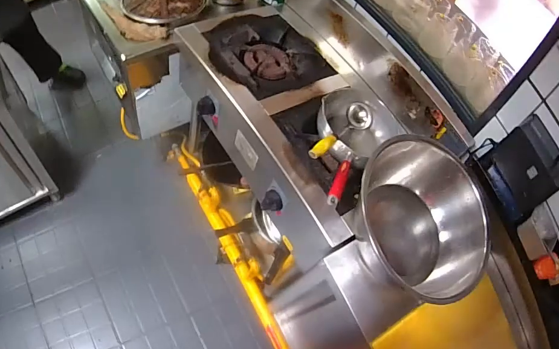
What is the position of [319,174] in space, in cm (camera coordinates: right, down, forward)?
(9.3, -0.1, 85.7)

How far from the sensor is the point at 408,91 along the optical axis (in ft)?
3.056

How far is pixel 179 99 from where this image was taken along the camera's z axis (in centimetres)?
123.2

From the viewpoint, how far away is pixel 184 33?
0.984 meters

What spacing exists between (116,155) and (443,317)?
1.501 meters

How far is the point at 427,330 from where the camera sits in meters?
0.727

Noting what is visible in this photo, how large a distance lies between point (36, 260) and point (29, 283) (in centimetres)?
10.8

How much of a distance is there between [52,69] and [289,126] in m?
1.447

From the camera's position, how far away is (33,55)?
1378 millimetres

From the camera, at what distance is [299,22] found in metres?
1.114

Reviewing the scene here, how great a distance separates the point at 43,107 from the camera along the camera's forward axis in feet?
5.375

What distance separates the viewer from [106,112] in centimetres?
167.7

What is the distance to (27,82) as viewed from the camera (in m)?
1.737

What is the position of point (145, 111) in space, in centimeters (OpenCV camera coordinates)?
(-45.0, -22.2, 120.5)

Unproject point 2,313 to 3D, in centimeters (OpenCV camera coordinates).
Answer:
(-107.7, 55.7, 110.0)
